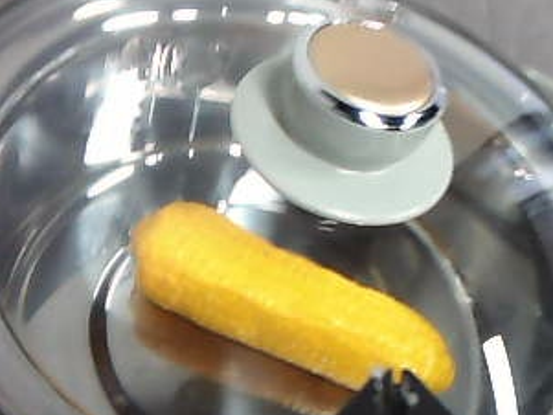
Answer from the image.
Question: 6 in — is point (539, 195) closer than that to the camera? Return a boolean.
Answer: false

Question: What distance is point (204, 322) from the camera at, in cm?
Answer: 31.0 cm

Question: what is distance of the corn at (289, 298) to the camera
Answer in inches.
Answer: 11.8 in

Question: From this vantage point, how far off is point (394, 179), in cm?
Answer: 24.0 cm

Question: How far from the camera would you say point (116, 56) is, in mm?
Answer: 330 mm

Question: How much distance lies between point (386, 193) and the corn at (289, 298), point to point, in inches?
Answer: 3.0 in

